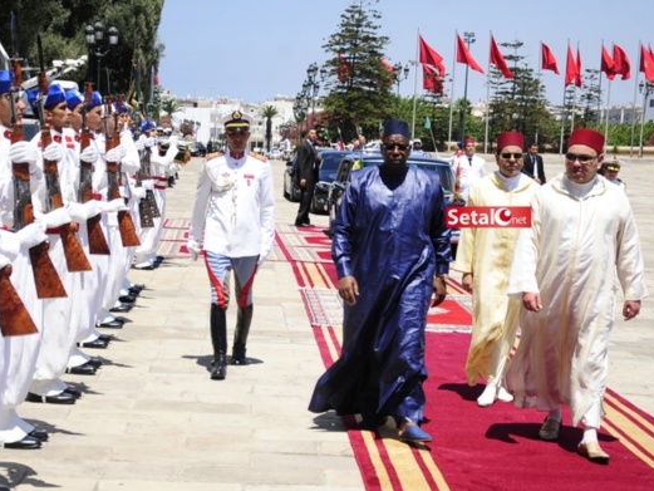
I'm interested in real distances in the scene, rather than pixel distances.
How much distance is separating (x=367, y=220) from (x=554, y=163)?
237ft

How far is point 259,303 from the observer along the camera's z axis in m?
14.2

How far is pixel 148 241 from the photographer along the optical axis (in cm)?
1672

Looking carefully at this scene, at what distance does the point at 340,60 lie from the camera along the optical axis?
7564cm

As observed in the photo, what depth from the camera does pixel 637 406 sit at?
934 cm

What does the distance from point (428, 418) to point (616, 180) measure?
6.51m

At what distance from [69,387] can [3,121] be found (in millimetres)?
2395

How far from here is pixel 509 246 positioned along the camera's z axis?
9526 millimetres

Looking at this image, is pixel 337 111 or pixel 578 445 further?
pixel 337 111

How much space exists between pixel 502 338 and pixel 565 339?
50.8 inches

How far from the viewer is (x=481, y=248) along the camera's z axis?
9.57 metres

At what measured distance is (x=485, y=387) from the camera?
390 inches

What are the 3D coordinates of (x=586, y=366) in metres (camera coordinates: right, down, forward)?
(1.62, 0.75, 7.79)

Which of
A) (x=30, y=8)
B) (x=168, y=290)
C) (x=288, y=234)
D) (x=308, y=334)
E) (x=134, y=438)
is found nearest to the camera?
(x=134, y=438)

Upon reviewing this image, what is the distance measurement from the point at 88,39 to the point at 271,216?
1592cm

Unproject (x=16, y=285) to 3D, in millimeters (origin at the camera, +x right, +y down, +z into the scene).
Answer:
(-1721, 223, 6849)

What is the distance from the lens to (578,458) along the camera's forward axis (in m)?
7.66

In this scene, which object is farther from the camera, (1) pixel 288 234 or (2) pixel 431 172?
(1) pixel 288 234

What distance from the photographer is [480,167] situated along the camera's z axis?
22.0 m

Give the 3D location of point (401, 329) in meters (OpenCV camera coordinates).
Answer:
(0.47, 0.53, 7.83)

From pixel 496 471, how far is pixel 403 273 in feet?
4.63

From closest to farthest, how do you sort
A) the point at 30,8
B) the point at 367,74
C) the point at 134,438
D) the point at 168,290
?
the point at 134,438 < the point at 168,290 < the point at 30,8 < the point at 367,74
